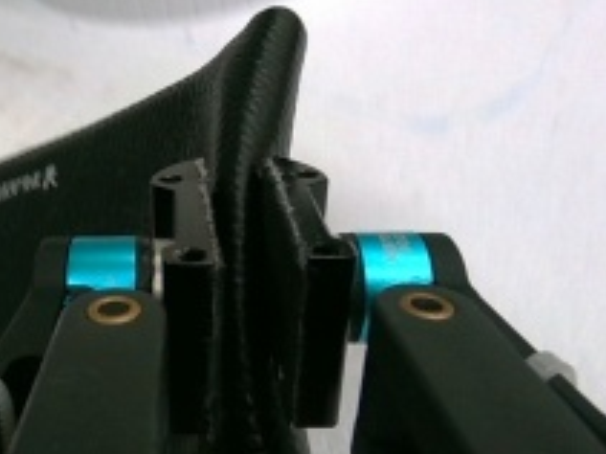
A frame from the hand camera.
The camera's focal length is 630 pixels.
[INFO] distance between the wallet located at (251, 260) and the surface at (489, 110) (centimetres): 11.4
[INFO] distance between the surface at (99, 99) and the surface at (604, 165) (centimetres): 15.5
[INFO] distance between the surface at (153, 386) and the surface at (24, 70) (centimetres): 19.8
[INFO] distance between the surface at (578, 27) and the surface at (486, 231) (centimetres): 8.9
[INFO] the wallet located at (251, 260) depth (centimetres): 11.5
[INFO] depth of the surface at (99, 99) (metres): 0.210
